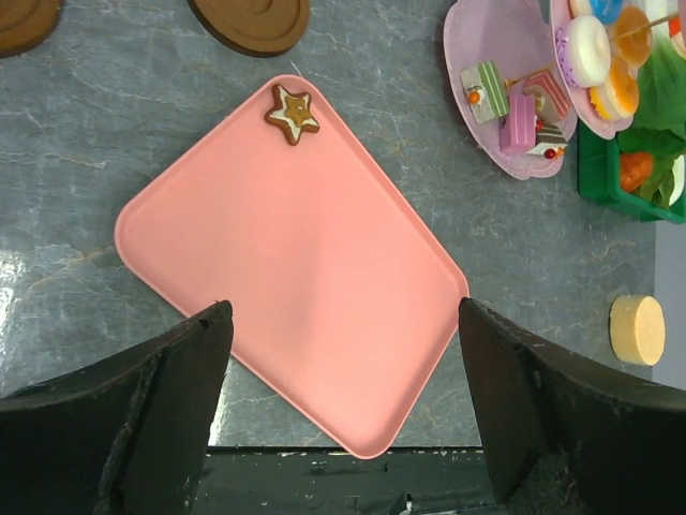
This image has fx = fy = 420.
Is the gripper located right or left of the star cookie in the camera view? right
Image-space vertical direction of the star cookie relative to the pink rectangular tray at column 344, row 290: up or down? up
